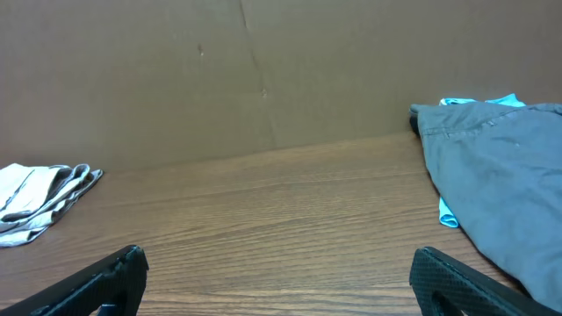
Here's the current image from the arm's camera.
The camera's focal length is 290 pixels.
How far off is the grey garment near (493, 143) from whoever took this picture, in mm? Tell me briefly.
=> The grey garment near (493, 143) sits about 399 millimeters away.
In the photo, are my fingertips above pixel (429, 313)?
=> Yes.
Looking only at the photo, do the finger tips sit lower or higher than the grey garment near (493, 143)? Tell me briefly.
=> The finger tips are lower in the photo.
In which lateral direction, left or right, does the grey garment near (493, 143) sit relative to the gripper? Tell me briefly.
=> Hmm, right.
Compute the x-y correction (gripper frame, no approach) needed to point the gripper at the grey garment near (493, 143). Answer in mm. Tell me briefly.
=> You'd move 302 millimeters right and 77 millimeters down.
